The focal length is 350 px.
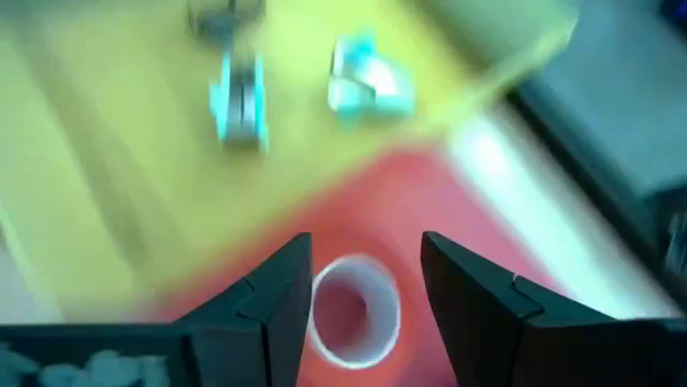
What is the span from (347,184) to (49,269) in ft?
0.469

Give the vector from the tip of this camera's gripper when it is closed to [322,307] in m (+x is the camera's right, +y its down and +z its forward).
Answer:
(-0.020, 0.035, 0.054)

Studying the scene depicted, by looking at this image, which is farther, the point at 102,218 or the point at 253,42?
the point at 253,42

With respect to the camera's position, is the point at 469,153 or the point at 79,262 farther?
the point at 469,153

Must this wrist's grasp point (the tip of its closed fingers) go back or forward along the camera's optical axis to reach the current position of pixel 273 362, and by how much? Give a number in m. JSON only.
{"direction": "back", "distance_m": 0.044}

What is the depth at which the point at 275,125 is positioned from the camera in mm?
198

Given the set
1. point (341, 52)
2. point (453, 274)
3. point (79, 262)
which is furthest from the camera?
point (341, 52)

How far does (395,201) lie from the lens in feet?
0.635

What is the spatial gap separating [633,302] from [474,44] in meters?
0.185

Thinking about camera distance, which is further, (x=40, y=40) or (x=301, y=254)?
(x=40, y=40)

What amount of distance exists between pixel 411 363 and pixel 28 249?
0.181m

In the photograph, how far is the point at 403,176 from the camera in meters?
0.200

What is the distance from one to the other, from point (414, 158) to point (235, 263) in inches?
4.54

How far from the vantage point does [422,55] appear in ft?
0.780

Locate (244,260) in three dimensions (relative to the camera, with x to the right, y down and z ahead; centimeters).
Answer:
(-4.6, 3.1, 16.3)

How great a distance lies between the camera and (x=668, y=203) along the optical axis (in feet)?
0.724

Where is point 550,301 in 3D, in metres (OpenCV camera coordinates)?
(0.038, 0.020, 0.063)

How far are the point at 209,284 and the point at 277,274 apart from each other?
0.096m

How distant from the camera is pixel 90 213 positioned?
16.3 cm

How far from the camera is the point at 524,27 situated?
0.202 meters

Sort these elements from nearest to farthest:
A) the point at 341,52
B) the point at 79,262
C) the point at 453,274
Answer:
the point at 453,274 → the point at 79,262 → the point at 341,52

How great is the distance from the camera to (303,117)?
0.203 meters

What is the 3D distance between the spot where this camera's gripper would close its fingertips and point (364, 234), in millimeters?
73

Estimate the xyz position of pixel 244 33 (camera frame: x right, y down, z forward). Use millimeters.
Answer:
(-60, -98, 215)

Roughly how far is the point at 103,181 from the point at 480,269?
17.4 centimetres

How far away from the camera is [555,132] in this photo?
0.221 metres

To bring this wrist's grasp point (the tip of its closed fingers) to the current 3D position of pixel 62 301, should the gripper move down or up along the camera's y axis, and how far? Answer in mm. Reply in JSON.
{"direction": "down", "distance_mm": 28}
